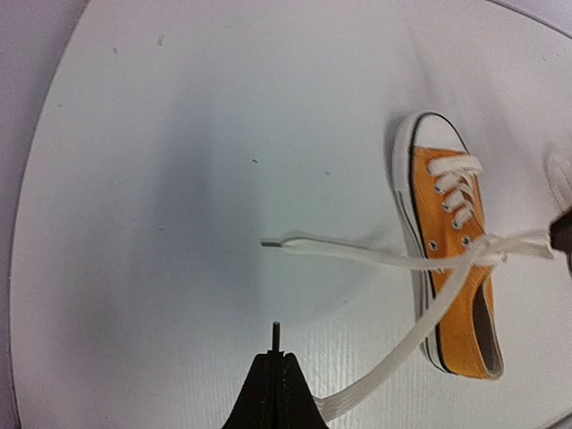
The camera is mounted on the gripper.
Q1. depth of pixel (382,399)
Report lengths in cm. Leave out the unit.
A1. 22.9

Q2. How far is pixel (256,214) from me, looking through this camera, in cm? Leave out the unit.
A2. 26.8

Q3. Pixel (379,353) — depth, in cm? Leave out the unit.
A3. 24.1

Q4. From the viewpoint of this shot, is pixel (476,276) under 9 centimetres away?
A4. No

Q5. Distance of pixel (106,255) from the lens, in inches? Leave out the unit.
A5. 10.0

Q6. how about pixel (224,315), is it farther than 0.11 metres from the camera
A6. Yes

